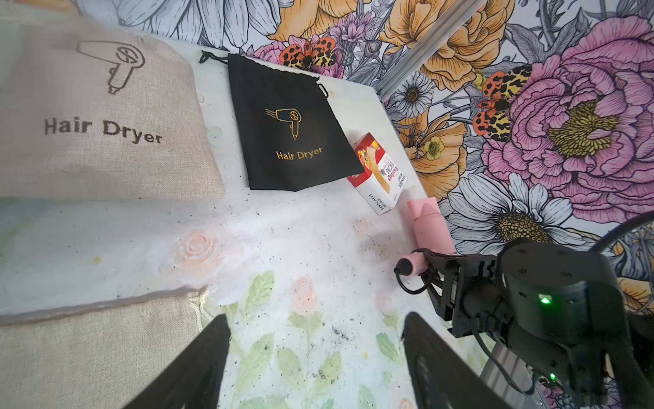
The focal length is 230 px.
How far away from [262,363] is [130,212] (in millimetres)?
216

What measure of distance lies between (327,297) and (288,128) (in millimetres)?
285

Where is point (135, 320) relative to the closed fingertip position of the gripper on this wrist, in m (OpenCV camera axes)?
(-0.173, 0.057, 0.120)

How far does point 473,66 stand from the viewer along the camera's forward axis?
0.588 m

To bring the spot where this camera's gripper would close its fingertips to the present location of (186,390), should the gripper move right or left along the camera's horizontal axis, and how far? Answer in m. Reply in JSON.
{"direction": "left", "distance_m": 0.038}

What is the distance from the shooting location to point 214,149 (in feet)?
1.105

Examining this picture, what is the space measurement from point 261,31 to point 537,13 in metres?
0.586

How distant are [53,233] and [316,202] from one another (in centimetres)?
30.9

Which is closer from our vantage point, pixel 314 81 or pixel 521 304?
pixel 521 304

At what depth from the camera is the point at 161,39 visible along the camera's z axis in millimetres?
369

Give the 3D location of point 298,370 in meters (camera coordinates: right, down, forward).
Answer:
(-0.026, 0.198, 0.281)

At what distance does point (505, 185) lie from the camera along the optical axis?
0.571 m

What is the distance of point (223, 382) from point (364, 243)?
11.18 inches

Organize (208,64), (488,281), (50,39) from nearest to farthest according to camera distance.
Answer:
(50,39), (488,281), (208,64)

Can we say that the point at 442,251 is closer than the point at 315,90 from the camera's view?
Yes

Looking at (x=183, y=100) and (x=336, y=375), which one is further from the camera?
(x=336, y=375)

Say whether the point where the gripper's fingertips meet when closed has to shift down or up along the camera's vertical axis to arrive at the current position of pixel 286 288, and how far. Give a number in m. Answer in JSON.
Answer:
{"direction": "down", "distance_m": 0.065}

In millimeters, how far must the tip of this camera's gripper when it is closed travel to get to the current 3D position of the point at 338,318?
271

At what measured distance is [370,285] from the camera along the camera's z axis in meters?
0.396

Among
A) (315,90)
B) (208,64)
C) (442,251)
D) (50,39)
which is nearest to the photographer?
(50,39)

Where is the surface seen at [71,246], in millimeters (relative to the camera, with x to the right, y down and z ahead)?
(-234, 43, 216)

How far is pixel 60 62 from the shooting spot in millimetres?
202

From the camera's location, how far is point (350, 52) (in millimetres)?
589

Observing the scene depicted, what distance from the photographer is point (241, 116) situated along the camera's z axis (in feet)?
1.236

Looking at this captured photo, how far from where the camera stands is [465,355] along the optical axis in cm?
46.4

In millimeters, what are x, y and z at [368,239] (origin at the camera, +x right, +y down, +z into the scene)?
(93, 74, 440)

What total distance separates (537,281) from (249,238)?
0.303 m
